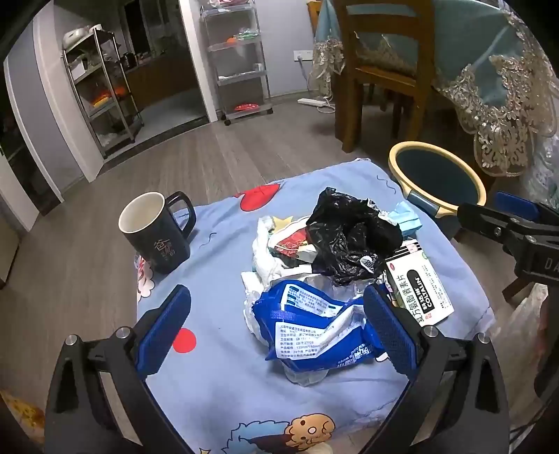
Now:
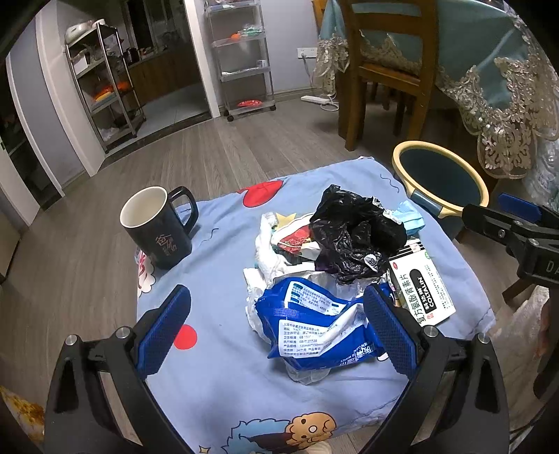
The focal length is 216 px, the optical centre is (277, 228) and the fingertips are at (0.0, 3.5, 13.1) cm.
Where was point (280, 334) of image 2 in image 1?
[276, 336]
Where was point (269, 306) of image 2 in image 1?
[266, 308]
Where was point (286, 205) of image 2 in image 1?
[283, 209]
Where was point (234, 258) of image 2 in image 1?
[232, 261]
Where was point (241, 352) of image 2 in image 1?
[239, 355]
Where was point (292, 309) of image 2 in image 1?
[288, 311]
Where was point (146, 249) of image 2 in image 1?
[145, 254]
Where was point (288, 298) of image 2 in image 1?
[284, 301]
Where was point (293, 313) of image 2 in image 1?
[289, 315]
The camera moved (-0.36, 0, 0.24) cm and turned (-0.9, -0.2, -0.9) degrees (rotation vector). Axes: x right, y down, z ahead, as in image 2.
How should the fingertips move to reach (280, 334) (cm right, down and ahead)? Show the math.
Same point in image 1: (276, 336)
Lens distortion: small
Without the rotation = (276, 336) rotated by (0.9, 0.2, 0.9) degrees = (275, 332)
Disparity in x = 275 - 280 = -5 px, too small to triangulate
Depth by eye ≈ 16.4 cm
Right of the camera ≈ 0.2 cm
Down from the camera ≈ 8.8 cm
From the fingertips = (right, down, depth) - fingertips = (0.2, 8.8, 16.4) - (0.0, 3.5, 13.1) = (0.2, 5.3, 3.3) cm
Is that point where the fingertips would close? no
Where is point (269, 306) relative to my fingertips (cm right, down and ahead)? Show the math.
Same point in image 1: (266, 308)
Lens distortion: small
Without the rotation = (266, 308) rotated by (0.9, 0.2, 0.9) degrees = (266, 304)
Disparity in x = 266 - 269 = -3 px, too small to triangulate
Depth by eye ≈ 18.4 cm
Right of the camera ≈ -0.6 cm
Down from the camera ≈ 6.9 cm
From the fingertips = (right, down, depth) - fingertips = (-0.6, 6.9, 18.4) - (0.0, 3.5, 13.1) = (-0.6, 3.4, 5.3) cm
Is that point where the fingertips would close? no
